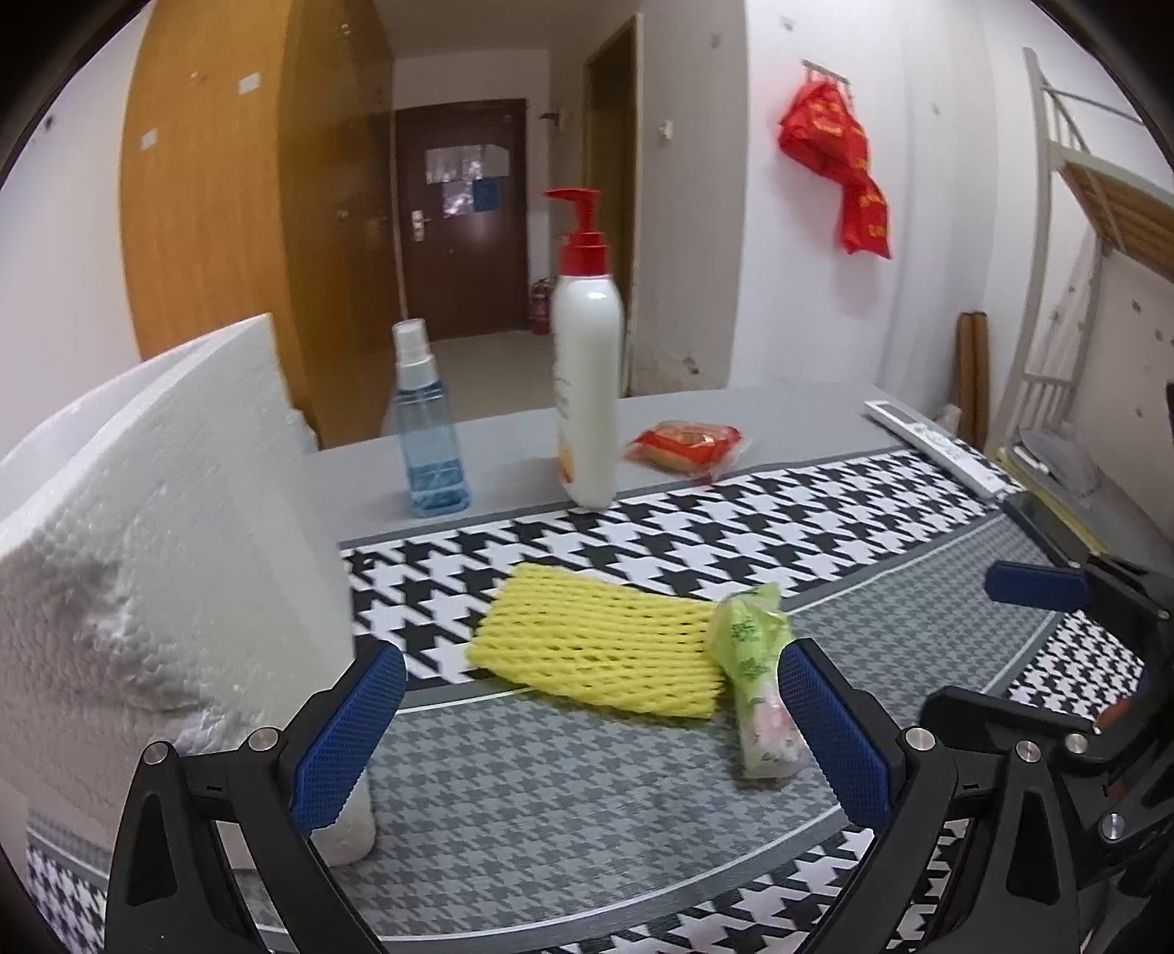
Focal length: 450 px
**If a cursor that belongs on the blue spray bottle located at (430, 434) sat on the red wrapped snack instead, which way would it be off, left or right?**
Right

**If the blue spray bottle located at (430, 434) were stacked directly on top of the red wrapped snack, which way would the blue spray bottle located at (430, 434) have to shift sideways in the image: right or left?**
Right

